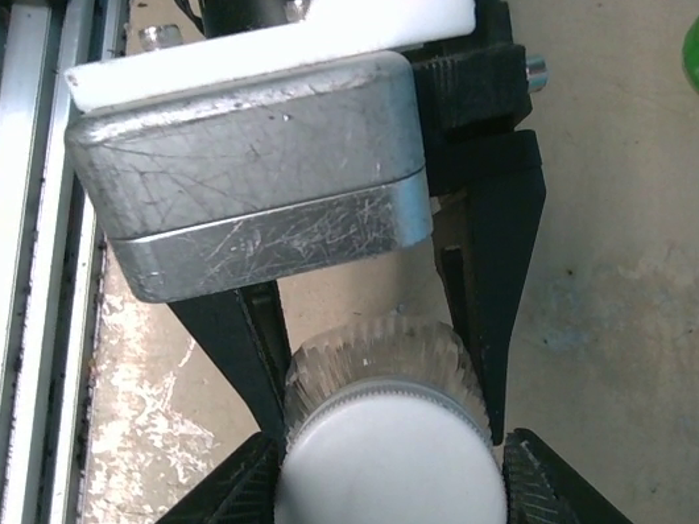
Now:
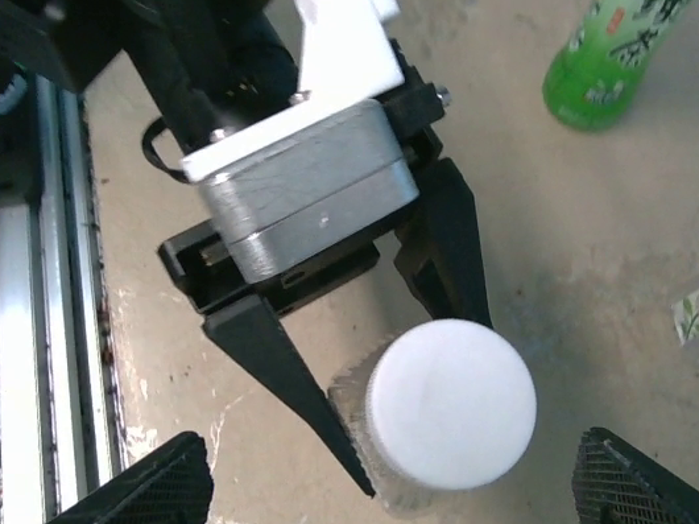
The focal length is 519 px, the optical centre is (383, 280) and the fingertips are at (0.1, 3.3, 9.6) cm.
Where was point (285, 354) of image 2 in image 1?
[239, 322]
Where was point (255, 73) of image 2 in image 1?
out of view
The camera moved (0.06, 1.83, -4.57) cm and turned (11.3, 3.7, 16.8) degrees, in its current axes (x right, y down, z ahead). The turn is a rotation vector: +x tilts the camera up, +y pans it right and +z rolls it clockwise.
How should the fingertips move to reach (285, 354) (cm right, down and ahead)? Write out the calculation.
Same point in image 1: (239, 322)
Lens distortion: small
Corrected for the turn = (239, 322) rotated by (-11.3, -3.7, -16.8) degrees = (230, 477)
Parallax in y = 477 − 354 = 123 px
Pixels from centre = 477 − 280 = 197 px
Depth = (focal length × move down − pixels from centre × move ahead) ÷ parallax = (519 × 1.83 − 197 × (-4.57)) ÷ 123 = (949.77 − (-900.29)) ÷ 123 = 1850.06 ÷ 123 = 15.0 cm
Right of the camera = (x − centre x) × depth ÷ focal length = (285 − 383) × 15.0 ÷ 519 = -2.8 cm
Down from the camera = (y − centre y) × depth ÷ focal length = (354 − 280) × 15.0 ÷ 519 = 2.1 cm
From the fingertips = (right, down, depth) − fingertips = (-2.8, 2.1, 15.0) − (0.1, 3.3, 9.6) = (-2.9, -1.2, 5.4) cm
Is that point where the fingertips would close? no
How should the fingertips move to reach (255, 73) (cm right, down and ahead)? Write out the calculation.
Same point in image 1: out of view, so can't triangulate
Depth ≈ 18.3 cm
Right of the camera = (x − centre x) × depth ÷ focal length = (255 − 383) × 18.3 ÷ 519 = -4.5 cm
Down from the camera = (y − centre y) × depth ÷ focal length = (73 − 280) × 18.3 ÷ 519 = -7.3 cm
From the fingertips = (right, down, depth) − fingertips = (-4.5, -7.3, 18.3) − (0.1, 3.3, 9.6) = (-4.6, -10.6, 8.7) cm
Is that point where the fingertips would close? no
